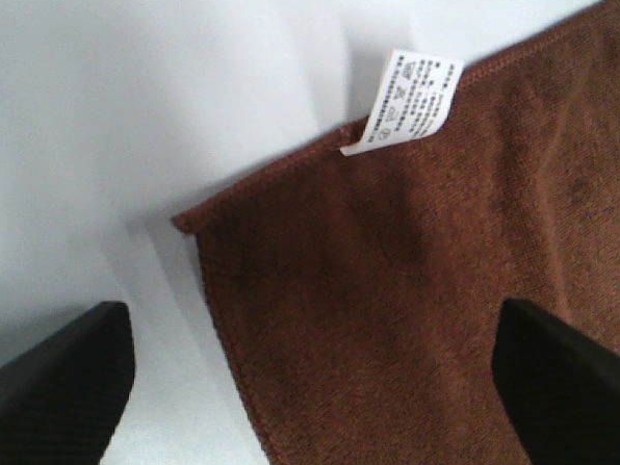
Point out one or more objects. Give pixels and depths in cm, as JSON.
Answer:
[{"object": "towel", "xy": [398, 289], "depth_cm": 15.5}, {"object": "tag", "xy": [409, 101], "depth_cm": 14.2}]

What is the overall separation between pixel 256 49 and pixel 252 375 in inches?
3.38

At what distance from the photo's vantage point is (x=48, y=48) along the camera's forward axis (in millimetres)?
113

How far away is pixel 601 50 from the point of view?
7.08 inches

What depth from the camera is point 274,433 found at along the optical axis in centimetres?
14.4

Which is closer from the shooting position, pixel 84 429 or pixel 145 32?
pixel 84 429

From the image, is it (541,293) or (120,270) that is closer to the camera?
(120,270)

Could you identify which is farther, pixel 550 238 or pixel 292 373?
pixel 550 238

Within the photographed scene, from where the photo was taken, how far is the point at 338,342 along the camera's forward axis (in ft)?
0.49

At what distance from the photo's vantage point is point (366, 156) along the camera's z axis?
0.15 meters

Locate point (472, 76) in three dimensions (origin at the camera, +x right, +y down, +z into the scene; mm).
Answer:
(51, -49, 159)

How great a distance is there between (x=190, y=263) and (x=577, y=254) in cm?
13.5

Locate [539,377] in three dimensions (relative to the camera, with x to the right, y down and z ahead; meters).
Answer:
(0.045, 0.028, 0.103)

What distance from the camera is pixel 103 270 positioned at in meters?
0.12

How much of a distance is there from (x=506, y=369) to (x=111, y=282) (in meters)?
0.09

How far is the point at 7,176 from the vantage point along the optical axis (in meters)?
0.11

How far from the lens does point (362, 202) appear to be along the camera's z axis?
148mm
